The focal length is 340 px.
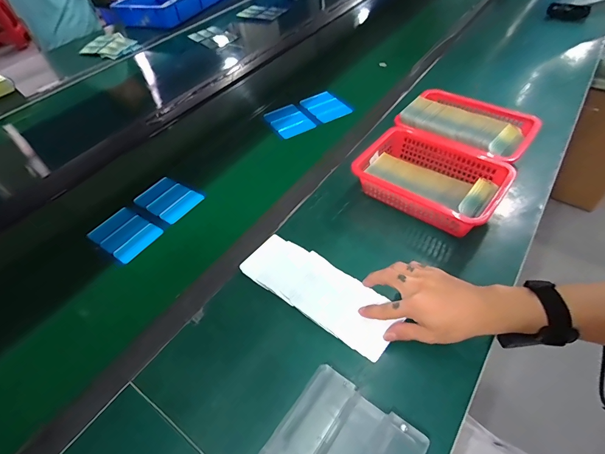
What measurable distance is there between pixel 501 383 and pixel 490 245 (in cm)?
69.2

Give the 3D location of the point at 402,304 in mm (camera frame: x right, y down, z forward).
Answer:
(116, 90, 397)

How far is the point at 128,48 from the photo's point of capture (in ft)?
3.940

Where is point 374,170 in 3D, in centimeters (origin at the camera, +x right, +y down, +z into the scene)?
(12.3, -9.7, 58.2)

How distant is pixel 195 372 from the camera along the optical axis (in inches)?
17.01

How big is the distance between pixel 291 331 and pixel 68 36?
72.69 inches

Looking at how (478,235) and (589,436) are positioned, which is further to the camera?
(589,436)

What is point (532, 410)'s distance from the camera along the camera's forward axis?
0.960 metres

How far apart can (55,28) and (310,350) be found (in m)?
1.912

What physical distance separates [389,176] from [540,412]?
87.6cm

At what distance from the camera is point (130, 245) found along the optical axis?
585 mm

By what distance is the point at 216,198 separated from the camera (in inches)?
34.66

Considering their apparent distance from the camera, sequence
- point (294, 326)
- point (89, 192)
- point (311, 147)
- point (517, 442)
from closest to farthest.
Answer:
point (294, 326) < point (311, 147) < point (517, 442) < point (89, 192)

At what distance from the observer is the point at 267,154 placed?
2.786 feet

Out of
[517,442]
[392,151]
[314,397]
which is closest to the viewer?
[314,397]

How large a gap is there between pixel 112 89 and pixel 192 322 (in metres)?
1.837

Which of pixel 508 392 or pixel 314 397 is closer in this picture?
pixel 314 397

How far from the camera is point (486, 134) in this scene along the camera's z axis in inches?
23.07

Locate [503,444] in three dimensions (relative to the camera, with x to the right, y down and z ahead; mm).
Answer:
(327, 354, 557)

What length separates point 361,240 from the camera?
0.555m

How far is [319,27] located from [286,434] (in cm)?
194.3

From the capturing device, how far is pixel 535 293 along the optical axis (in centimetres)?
36.7

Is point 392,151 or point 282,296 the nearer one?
point 282,296
